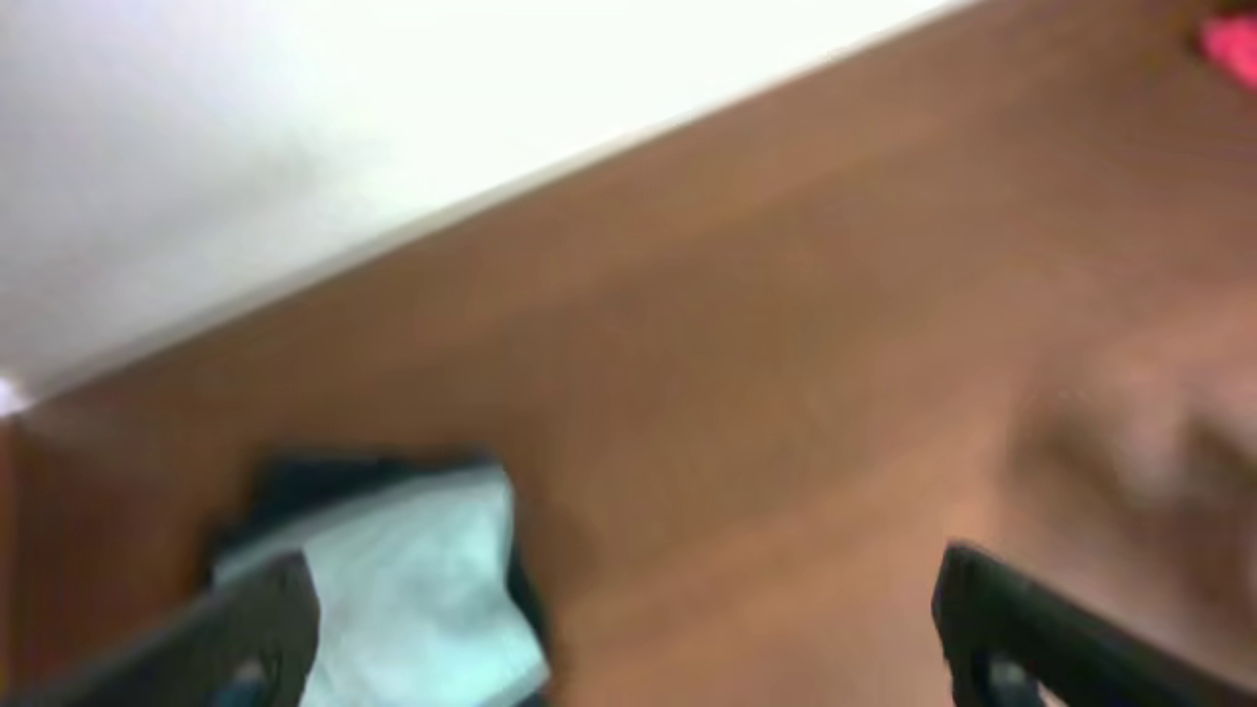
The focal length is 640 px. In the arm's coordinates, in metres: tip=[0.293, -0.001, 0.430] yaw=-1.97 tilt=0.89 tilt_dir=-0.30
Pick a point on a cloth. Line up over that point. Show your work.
Cloth: at (399, 523)
Where the gripper would land: (696, 631)
Gap right in the picture: about -0.207 m
Gap up in the picture: about 0.068 m
Picture right, in the arm's axes = (cos(yaw), sin(yaw)) = (cos(-1.97), sin(-1.97)) = (-0.389, -0.921)
Picture up, in the arm's axes = (-sin(yaw), cos(yaw)) = (0.921, -0.389)
Move = gap right * picture right + gap up * picture up = -0.207 * (-0.389, -0.921) + 0.068 * (0.921, -0.389) = (0.143, 0.164) m
Target = tip + move = (0.293, -0.001) + (0.143, 0.164) = (0.436, 0.163) m
Distance to move = sqrt(0.143^2 + 0.164^2) = 0.218 m
Lined up to begin with (within 0.02 m)? 0.218 >= 0.02, so no
